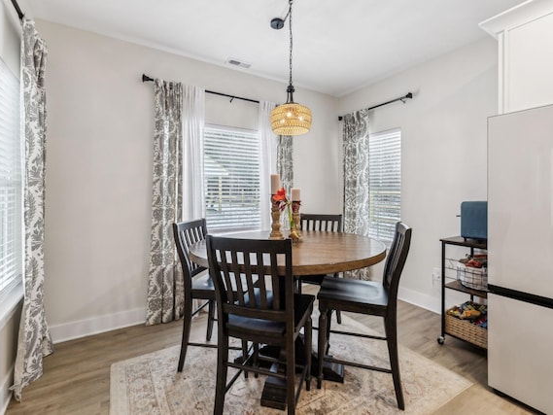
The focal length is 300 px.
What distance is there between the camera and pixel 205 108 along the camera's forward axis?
3.23 metres

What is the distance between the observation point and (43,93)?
7.29ft

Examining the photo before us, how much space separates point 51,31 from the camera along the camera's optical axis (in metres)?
2.52

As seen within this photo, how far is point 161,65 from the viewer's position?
117 inches

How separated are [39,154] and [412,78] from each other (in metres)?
3.57

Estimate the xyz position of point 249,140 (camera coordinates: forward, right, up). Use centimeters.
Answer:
(353, -32, 80)

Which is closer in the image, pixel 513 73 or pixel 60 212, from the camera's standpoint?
pixel 513 73

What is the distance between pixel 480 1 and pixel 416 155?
1474mm

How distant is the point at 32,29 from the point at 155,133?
1.08m

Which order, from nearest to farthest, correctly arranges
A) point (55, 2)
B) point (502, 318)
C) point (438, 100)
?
point (502, 318)
point (55, 2)
point (438, 100)

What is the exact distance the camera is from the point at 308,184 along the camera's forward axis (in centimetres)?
404

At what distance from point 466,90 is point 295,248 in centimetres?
237

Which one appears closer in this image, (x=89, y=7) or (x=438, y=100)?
(x=89, y=7)

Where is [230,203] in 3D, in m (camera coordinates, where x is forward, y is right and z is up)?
(3.43, -0.52, 0.05)

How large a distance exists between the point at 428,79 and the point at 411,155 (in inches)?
32.3

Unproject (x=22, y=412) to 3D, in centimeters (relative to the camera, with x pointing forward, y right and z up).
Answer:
(173, -144, -117)

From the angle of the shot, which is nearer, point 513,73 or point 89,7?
point 513,73

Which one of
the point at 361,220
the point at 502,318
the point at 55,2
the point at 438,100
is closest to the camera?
the point at 502,318

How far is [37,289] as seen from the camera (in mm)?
2050

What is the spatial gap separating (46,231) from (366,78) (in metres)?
3.72

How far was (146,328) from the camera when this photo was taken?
2788mm

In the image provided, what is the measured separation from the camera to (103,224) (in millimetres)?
2737

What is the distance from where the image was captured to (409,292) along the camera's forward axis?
3383 mm
